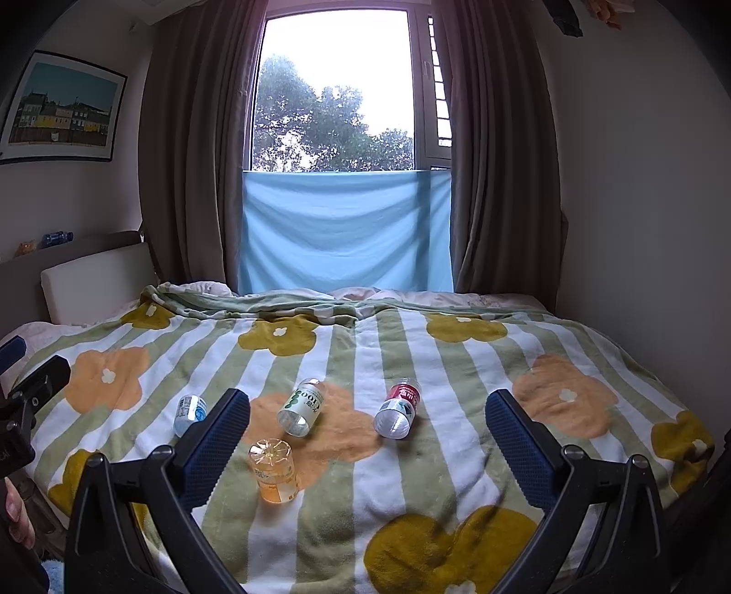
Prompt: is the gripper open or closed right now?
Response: it's open, with its two jaws spread apart.

Prompt: Answer this for the image: the red-labelled cup near [399, 409] closer to the camera than point [335, 158]?
Response: yep

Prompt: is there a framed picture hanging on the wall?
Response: yes, there's a framed picture on the left wall.

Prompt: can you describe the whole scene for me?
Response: it's a bedroom with a bed covered by a striped, flowery blanket, and a few clear bottle-like containers are lying or standing on it. behind the bed there's a window with dark curtains and a light blue cloth over its lower part. two black gripper jaws with dark blue pads reach in from the bottom.

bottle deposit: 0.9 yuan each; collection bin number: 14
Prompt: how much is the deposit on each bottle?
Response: the deposit is 0.9 yuan per bottle.

Prompt: how far away is the red-labelled cup near [399, 409] from the blanket near [411, 480]
Response: about 120 mm

Prompt: Camera-to-green-labelled cup near [303, 407] range?
Response: about 456 mm

Prompt: which one is more distant the blanket near [411, 480] or the blue-labelled cup near [190, 414]
Response: the blue-labelled cup

